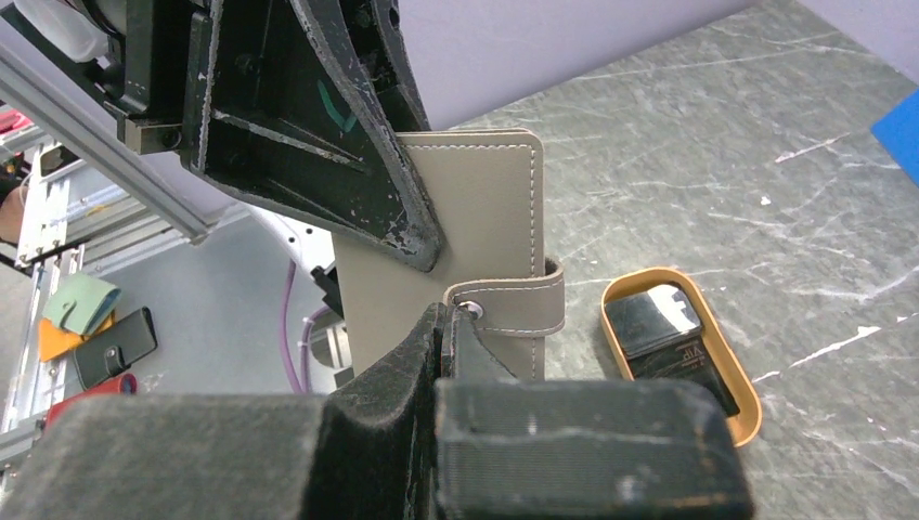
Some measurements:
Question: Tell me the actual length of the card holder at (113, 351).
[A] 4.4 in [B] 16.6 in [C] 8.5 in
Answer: [A] 4.4 in

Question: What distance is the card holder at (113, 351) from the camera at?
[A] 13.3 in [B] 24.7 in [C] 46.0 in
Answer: [B] 24.7 in

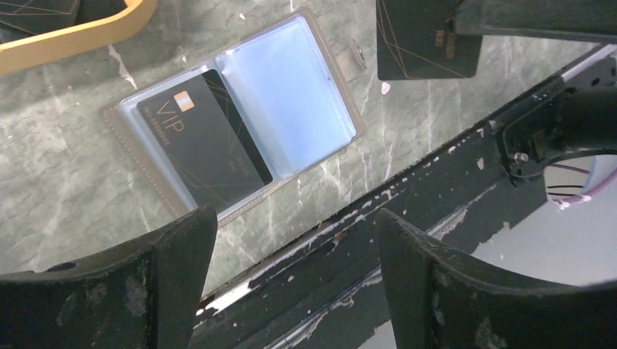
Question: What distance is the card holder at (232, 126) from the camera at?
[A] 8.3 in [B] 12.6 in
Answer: [A] 8.3 in

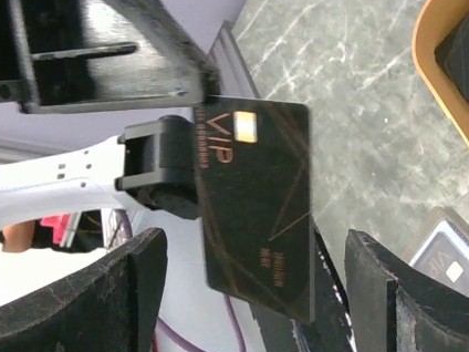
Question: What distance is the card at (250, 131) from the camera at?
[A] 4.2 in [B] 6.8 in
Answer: [B] 6.8 in

